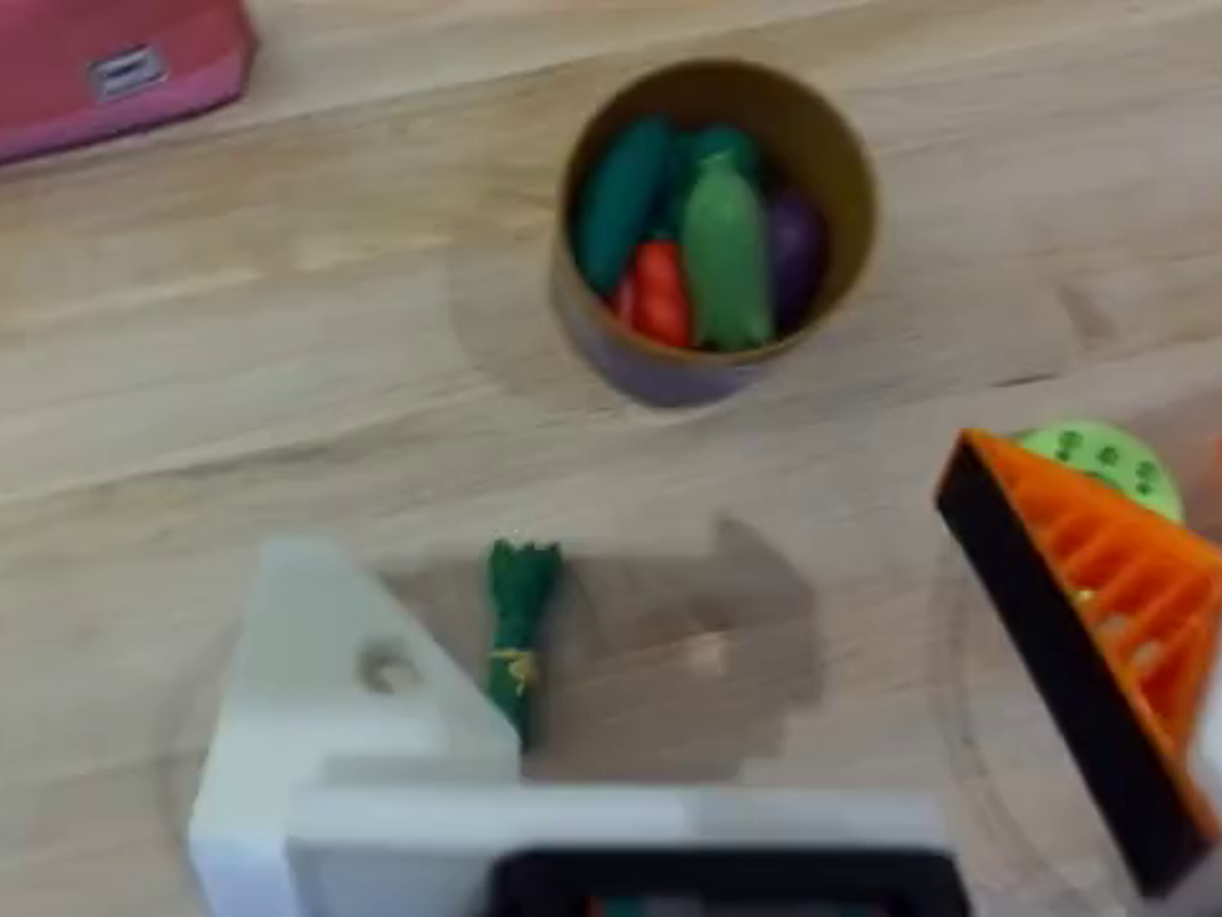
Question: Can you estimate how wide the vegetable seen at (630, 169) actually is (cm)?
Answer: 3.3 centimetres

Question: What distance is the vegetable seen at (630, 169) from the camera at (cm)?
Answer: 44.2 centimetres

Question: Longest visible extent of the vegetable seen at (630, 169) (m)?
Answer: 0.087 metres

